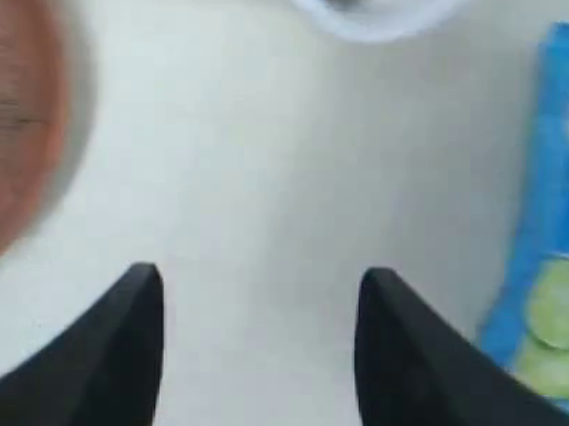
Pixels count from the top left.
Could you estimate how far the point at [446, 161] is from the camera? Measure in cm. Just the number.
23.7
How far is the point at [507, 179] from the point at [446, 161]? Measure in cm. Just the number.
2.1
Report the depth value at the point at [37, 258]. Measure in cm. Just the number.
24.0
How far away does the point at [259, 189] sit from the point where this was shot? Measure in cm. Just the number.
23.7
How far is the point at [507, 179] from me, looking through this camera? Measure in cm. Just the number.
23.9
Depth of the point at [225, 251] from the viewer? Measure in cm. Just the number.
24.1
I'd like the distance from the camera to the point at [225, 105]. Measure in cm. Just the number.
23.0
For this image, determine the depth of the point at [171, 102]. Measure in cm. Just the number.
23.0
